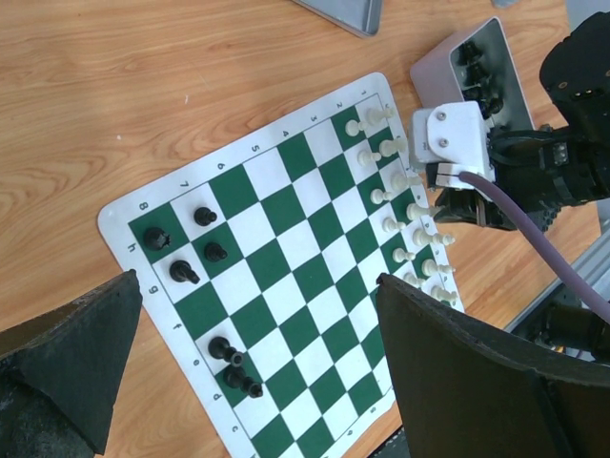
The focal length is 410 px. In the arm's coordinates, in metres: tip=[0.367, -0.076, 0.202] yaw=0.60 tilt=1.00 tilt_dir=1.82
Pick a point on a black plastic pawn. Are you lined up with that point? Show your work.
Black plastic pawn: pixel (182, 274)
Where the gripper would land, going straight down: (139, 259)
Gap right in the picture ≈ 0.031 m
Gap up in the picture ≈ -0.011 m
Picture right, in the arm's axes = (cos(yaw), sin(yaw)) = (cos(0.60), sin(0.60)) = (0.825, 0.565)
Picture up, in the arm's axes = (-sin(yaw), cos(yaw)) = (-0.565, 0.825)
Move = gap right × picture right + gap up × picture up = 0.031 × (0.825, 0.565) + (-0.011) × (-0.565, 0.825) = (0.032, 0.008) m
Goal = tip + move = (0.367, -0.076) + (0.032, 0.008) = (0.399, -0.068) m
Length of the move = √(0.032² + 0.008²) = 0.033 m
Lined up (within 0.02 m)? 0.033 ≥ 0.02, so no
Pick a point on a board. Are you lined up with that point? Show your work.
Board: pixel (283, 298)
Where the gripper would land, going straight down: (139, 259)
Gap right in the picture ≈ 0.134 m
Gap up in the picture ≈ -0.037 m
Picture right, in the arm's axes = (cos(yaw), sin(yaw)) = (cos(0.60), sin(0.60)) = (0.825, 0.565)
Picture up, in the arm's axes = (-sin(yaw), cos(yaw)) = (-0.565, 0.825)
Move = gap right × picture right + gap up × picture up = 0.134 × (0.825, 0.565) + (-0.037) × (-0.565, 0.825) = (0.131, 0.045) m
Goal = tip + move = (0.367, -0.076) + (0.131, 0.045) = (0.498, -0.031) m
Length of the move = √(0.131² + 0.045²) = 0.139 m
Lined up (within 0.02 m)? 0.139 ≥ 0.02, so no
